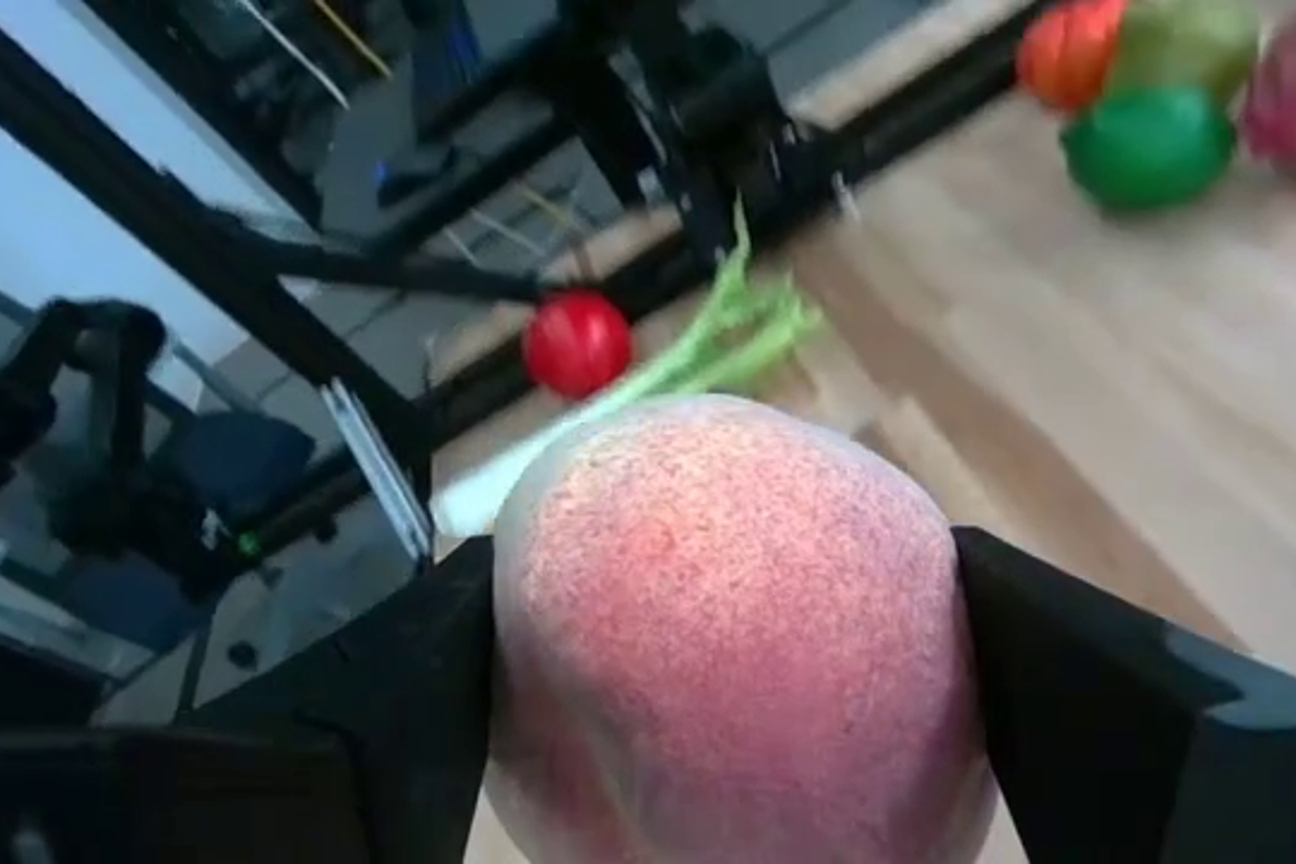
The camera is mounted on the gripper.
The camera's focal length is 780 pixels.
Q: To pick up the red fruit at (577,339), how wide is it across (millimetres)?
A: 81mm
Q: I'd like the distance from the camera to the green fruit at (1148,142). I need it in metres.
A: 0.423m
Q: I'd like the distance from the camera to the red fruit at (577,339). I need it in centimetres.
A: 57.1cm
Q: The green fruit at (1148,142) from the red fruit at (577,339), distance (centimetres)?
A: 37.2cm
